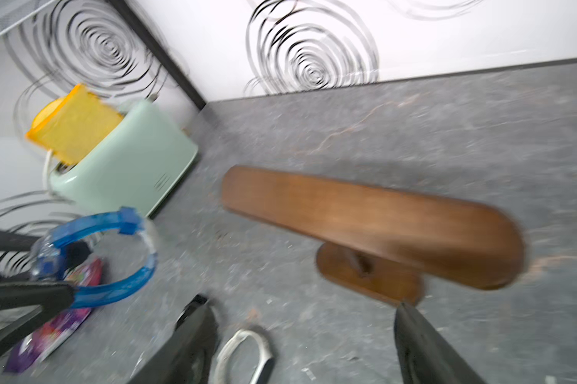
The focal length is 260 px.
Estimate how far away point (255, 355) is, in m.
0.30
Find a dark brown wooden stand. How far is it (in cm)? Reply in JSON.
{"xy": [373, 276], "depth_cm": 28.6}
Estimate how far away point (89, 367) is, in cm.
38.8
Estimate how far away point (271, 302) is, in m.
0.33
